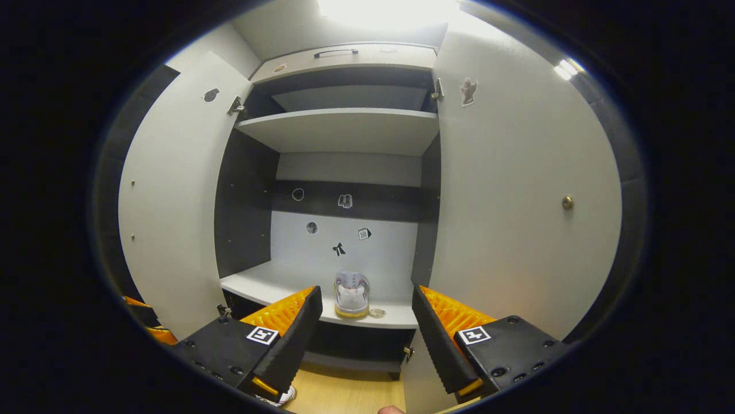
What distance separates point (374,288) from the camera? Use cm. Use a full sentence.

Along the camera's viewing axis, point (374,288) is 46.8 cm out.

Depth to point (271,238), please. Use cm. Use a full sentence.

The z-distance from the camera to point (271,238) is 57.5 cm.

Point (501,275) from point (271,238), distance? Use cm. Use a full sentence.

Point (271,238) lies at a distance from point (501,275) of about 64.6 cm.

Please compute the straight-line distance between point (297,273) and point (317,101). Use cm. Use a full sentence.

Measured point to point, point (297,273) and point (317,101) are 61.3 cm apart.

